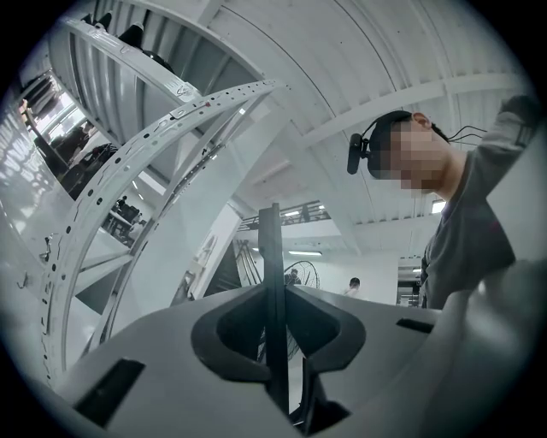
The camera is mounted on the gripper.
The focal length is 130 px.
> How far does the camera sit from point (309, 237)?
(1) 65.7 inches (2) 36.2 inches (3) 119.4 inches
(3) 119.4 inches
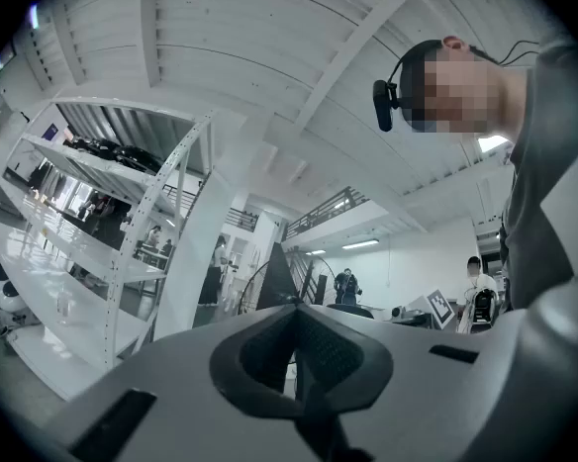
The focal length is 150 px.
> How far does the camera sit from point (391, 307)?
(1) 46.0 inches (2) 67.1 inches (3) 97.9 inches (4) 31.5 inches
(3) 97.9 inches
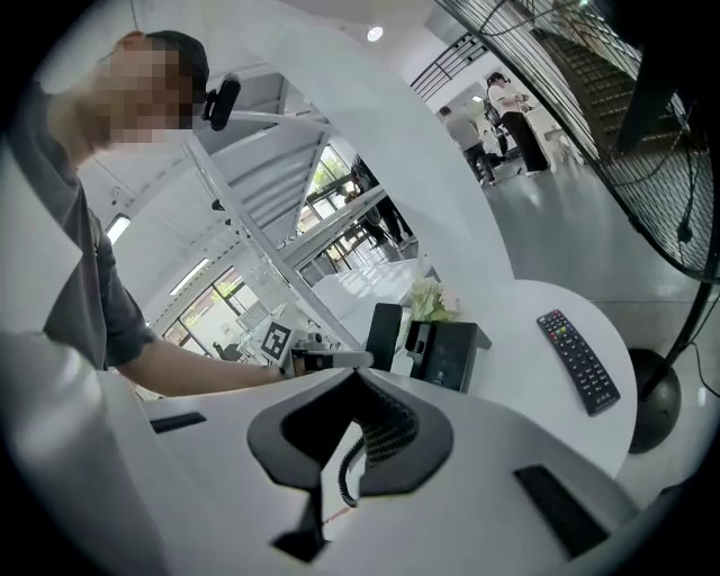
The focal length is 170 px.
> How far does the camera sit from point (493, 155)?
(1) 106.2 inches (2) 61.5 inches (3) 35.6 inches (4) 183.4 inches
(1) 106.2 inches
